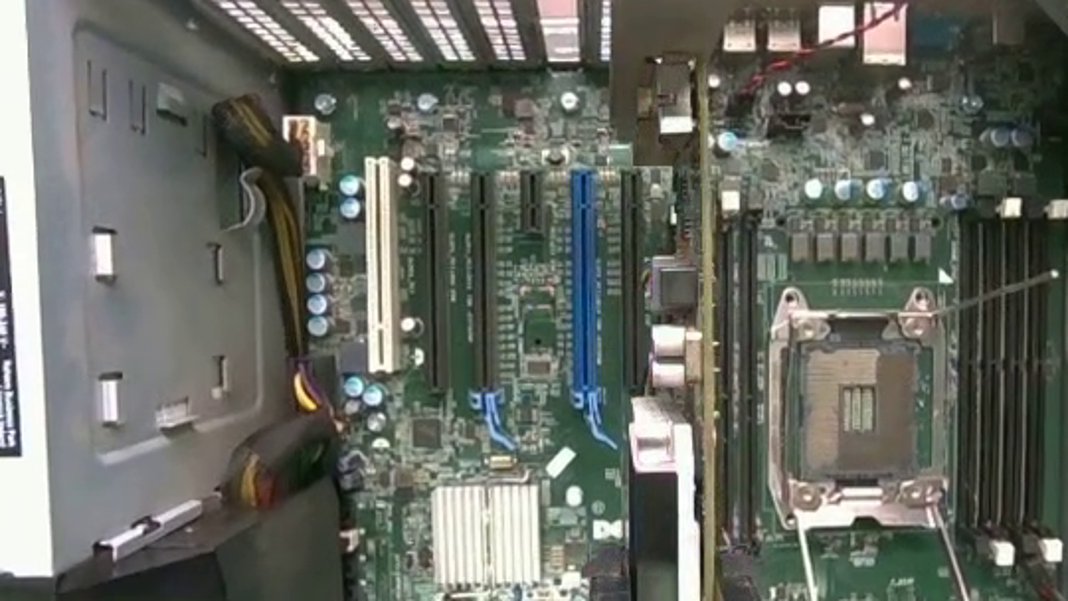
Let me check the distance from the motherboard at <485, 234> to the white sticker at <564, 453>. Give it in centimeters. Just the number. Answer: 9.7
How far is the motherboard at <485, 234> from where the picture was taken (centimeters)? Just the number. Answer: 31.8
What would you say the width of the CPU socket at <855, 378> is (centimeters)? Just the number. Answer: 7.5
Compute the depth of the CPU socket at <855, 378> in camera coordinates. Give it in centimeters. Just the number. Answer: 32.9
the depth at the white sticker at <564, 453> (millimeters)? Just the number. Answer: 327
